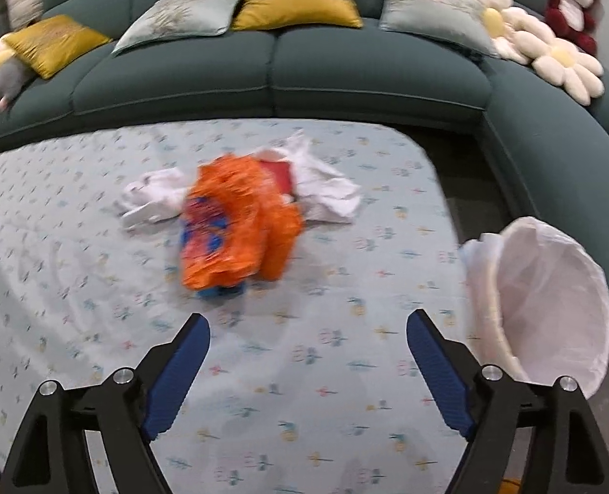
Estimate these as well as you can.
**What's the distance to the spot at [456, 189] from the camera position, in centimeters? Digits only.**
97

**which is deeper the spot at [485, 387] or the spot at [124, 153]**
spot at [124, 153]

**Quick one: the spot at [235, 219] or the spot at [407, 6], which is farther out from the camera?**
spot at [407, 6]

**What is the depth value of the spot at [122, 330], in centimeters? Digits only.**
25

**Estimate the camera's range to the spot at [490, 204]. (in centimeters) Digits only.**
94

